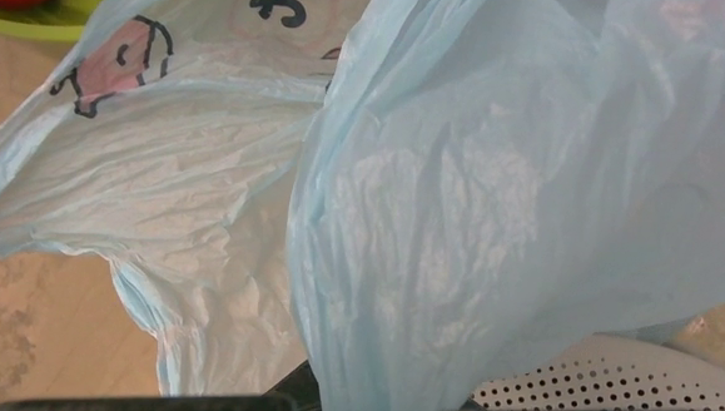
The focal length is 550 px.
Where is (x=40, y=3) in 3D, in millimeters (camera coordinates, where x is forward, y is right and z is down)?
(425, -248, -155)

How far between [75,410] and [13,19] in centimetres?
48.0

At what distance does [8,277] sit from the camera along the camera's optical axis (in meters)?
0.431

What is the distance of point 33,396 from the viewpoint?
40.3 cm

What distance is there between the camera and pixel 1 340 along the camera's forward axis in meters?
0.425

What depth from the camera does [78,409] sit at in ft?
0.110

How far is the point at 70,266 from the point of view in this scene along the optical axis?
15.86 inches

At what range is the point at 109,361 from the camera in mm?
376

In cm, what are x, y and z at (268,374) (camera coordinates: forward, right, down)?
(29.7, -5.3, 9.2)

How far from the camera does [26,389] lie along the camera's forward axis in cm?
40.7

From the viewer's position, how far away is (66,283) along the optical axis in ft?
1.321

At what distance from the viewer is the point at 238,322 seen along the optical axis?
0.300m

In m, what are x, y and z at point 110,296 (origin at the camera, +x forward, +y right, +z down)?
(0.384, -0.179, 0.064)
